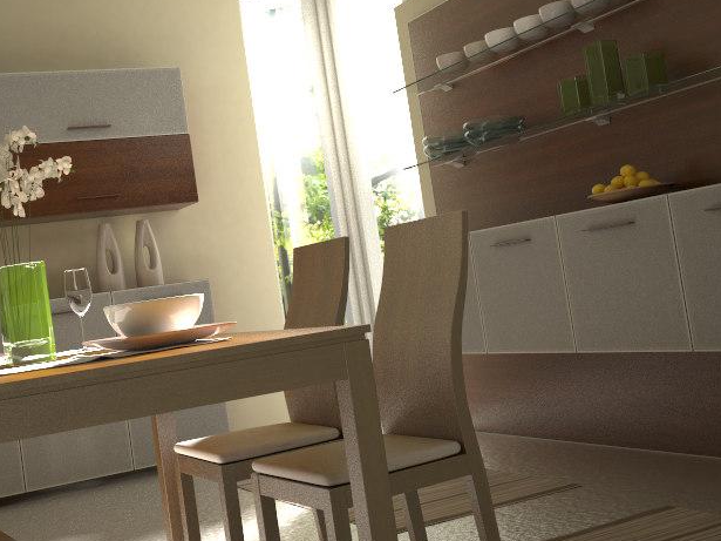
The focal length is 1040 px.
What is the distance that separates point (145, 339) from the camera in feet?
7.30

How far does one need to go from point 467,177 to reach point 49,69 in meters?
2.46

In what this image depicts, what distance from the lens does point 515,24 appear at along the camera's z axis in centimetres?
461

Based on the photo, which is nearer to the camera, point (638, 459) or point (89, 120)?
point (638, 459)

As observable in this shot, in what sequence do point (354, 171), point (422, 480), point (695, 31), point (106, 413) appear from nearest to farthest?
point (106, 413) → point (422, 480) → point (695, 31) → point (354, 171)

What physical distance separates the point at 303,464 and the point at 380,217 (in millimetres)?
4199

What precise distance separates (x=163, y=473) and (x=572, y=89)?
7.60 feet

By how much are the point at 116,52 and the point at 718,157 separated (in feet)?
11.6

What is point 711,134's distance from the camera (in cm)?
405

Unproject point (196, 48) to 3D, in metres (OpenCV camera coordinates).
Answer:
(-1.01, -1.36, 6.28)

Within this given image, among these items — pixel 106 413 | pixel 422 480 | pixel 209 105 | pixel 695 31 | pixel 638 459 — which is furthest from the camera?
pixel 209 105

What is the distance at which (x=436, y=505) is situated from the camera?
4011 millimetres

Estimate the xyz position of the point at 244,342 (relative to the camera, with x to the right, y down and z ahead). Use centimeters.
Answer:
(-24, 14, 210)

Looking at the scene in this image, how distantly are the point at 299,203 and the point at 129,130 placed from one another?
54.0 inches

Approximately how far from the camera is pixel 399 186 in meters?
6.32

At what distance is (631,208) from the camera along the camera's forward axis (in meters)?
3.98

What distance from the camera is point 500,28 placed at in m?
5.05

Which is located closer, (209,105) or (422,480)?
(422,480)

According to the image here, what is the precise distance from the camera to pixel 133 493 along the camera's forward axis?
16.8 ft

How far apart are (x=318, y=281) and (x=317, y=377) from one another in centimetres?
113

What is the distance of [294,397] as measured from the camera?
10.7 feet

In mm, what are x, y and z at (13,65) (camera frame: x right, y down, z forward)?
(-1968, -1164, 5729)

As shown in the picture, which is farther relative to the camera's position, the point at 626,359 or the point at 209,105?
the point at 209,105
